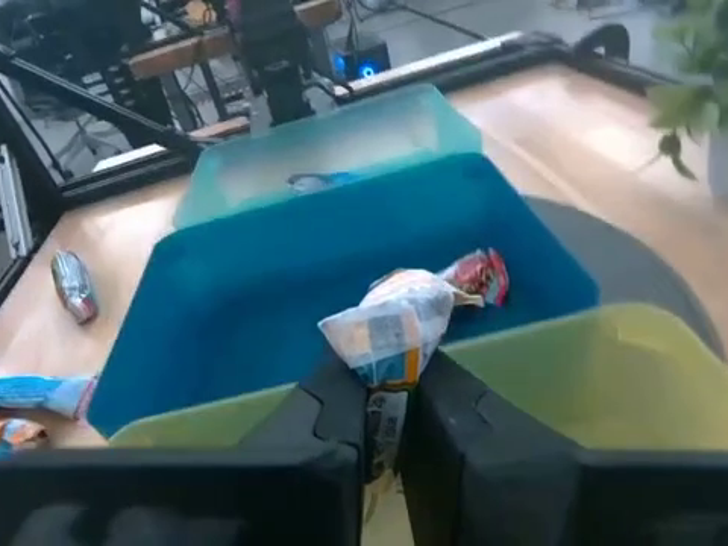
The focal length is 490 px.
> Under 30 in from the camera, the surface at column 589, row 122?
yes
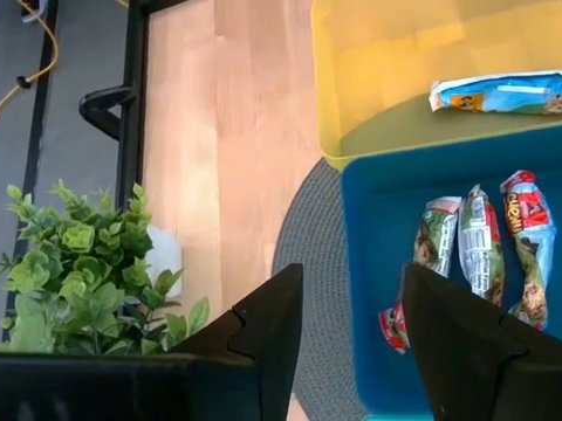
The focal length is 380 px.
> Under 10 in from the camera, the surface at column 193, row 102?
no
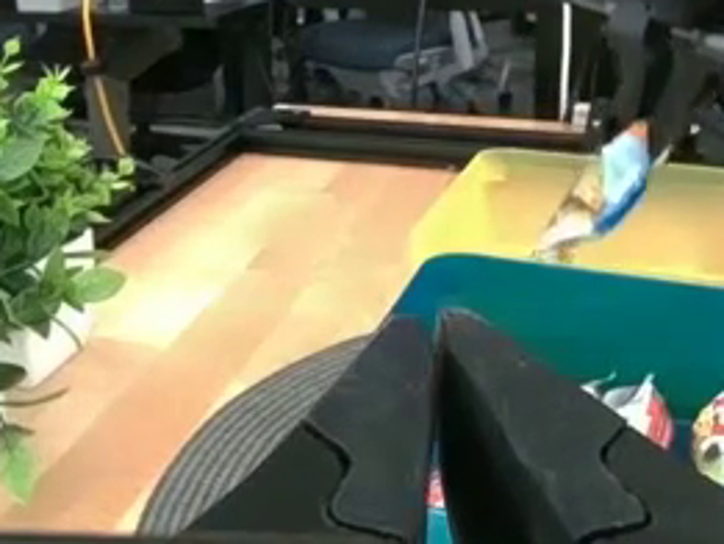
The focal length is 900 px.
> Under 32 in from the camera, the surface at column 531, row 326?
yes
